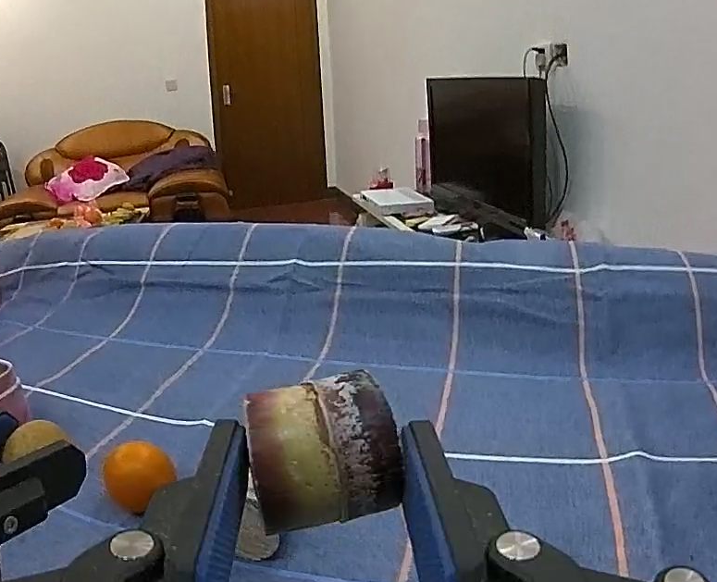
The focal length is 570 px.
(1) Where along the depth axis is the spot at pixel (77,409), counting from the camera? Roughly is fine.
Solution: about 0.3 metres
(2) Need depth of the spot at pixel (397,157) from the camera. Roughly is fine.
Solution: about 3.2 metres
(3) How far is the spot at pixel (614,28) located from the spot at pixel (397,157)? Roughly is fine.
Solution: about 2.0 metres
